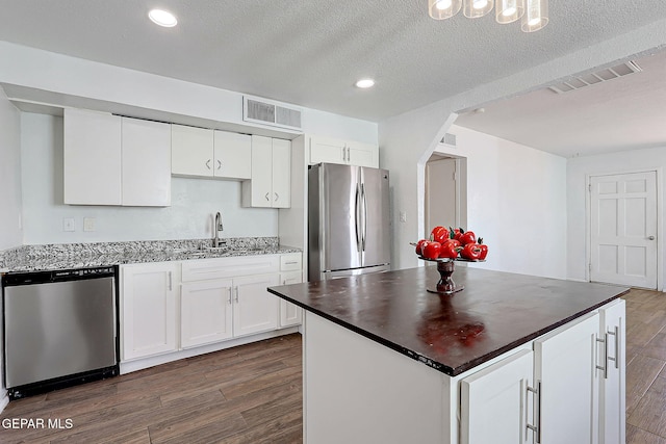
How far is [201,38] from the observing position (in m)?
2.24

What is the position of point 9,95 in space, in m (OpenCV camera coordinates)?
(-2.33, -0.91, 2.42)

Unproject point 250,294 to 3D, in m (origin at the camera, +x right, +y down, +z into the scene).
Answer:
(-0.78, 0.69, 3.18)

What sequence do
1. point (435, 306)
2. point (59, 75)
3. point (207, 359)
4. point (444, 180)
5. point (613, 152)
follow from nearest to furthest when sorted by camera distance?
point (435, 306) < point (59, 75) < point (207, 359) < point (444, 180) < point (613, 152)

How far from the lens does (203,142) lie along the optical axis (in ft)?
10.5

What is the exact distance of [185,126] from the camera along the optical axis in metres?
3.14

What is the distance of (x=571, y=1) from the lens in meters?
1.86

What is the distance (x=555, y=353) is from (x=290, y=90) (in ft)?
9.32

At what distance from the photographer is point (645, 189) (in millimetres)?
5684

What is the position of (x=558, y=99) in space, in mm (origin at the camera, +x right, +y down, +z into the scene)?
(2271, -1238, 3387)

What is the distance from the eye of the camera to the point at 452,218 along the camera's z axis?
4746 mm

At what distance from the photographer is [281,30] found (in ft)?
7.08

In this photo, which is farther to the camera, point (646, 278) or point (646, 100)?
point (646, 278)

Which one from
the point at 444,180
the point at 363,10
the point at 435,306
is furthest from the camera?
the point at 444,180

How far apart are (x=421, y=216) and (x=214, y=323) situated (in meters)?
2.39

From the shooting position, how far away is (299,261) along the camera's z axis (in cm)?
350

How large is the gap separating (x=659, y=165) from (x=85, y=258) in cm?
799

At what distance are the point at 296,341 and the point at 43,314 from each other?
1990 millimetres

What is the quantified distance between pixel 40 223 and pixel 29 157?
1.77 feet

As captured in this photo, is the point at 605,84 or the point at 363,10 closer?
the point at 363,10

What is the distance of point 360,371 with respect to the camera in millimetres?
1216

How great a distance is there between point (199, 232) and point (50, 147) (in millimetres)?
1395

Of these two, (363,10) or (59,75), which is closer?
(363,10)
